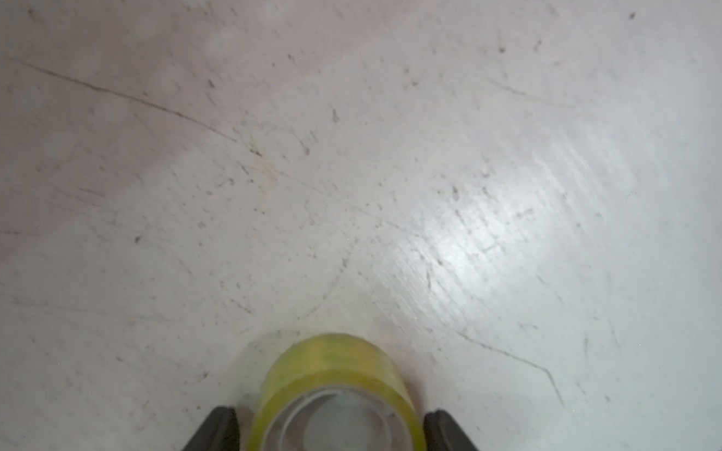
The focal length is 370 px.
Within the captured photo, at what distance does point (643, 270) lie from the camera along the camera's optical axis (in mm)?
104

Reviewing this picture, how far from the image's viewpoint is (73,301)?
0.290 feet

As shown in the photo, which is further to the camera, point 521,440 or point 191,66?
point 521,440

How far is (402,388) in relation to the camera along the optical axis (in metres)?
0.089

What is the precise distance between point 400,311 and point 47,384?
96 millimetres

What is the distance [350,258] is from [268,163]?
1.21 inches

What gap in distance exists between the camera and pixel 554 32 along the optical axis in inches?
3.65

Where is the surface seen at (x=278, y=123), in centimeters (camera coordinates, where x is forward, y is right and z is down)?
(8.8, -2.0, -2.3)

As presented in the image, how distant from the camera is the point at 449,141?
0.094 meters

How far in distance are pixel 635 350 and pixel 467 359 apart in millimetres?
47

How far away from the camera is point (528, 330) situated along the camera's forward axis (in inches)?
4.07

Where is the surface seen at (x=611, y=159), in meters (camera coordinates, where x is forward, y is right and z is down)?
(0.099, 0.064, -0.016)

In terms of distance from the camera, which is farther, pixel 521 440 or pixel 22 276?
pixel 521 440

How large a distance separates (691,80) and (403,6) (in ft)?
0.246

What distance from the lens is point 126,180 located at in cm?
8.6

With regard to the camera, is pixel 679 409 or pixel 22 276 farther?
pixel 679 409

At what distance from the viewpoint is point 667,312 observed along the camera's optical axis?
107 millimetres

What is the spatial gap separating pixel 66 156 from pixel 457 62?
9.8 centimetres

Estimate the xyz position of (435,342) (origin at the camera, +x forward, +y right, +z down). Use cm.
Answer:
(10.1, 2.0, 3.0)

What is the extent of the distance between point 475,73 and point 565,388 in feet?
0.276

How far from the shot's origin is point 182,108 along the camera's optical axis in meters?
0.085
